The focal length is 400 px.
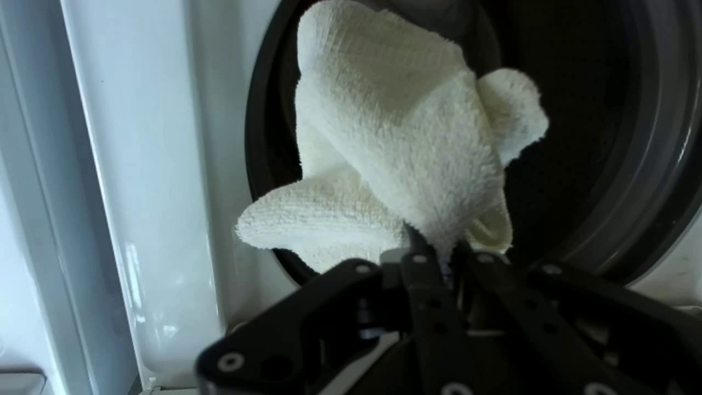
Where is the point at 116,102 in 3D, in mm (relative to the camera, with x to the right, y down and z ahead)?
(-173, -71, 294)

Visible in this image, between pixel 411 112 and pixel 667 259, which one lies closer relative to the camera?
pixel 411 112

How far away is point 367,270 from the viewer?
0.12 metres

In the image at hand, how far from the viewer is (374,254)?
0.17 m

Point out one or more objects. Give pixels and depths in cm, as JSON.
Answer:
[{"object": "towel", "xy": [400, 126], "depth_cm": 14.6}]

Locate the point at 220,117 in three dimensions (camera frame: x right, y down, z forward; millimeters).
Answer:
(-106, -65, 321)

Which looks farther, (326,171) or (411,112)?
(326,171)

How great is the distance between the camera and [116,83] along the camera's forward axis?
0.29 meters

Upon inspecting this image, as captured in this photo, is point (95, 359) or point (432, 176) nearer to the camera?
point (432, 176)

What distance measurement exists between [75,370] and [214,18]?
36.3 centimetres

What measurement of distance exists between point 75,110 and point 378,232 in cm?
33.2

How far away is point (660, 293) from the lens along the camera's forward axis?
445 millimetres

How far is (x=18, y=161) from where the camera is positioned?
1.034 feet

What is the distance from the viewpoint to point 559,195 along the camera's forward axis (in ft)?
1.94

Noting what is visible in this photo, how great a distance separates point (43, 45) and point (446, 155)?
352mm

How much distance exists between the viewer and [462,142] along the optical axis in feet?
0.46

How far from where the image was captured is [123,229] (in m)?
0.33

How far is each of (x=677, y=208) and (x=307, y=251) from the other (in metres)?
0.45
